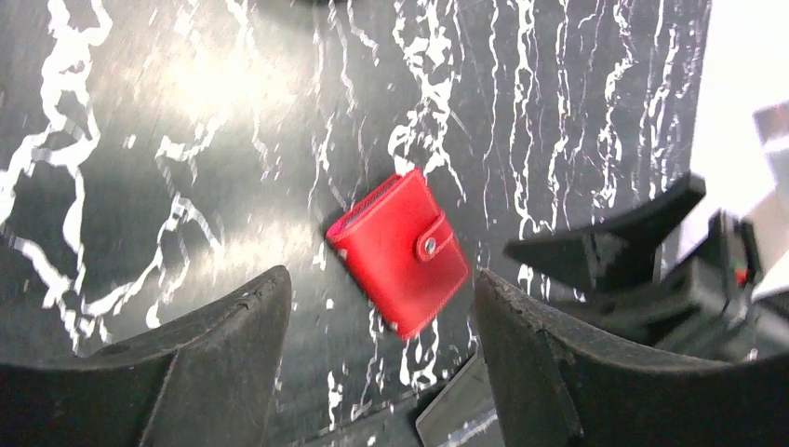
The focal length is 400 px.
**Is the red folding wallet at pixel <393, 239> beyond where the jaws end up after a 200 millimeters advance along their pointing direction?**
No.

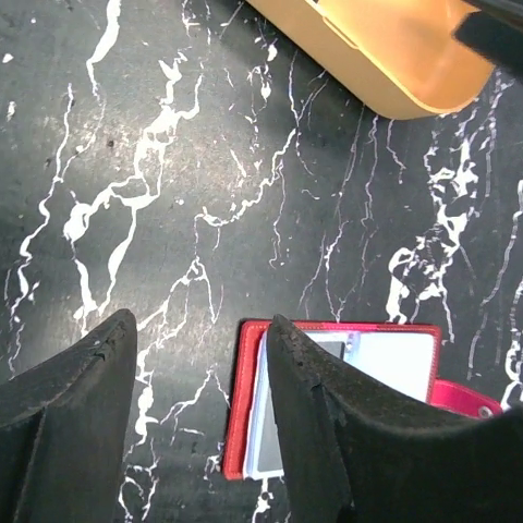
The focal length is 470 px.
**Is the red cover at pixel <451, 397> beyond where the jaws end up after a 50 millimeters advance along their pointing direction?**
Yes.

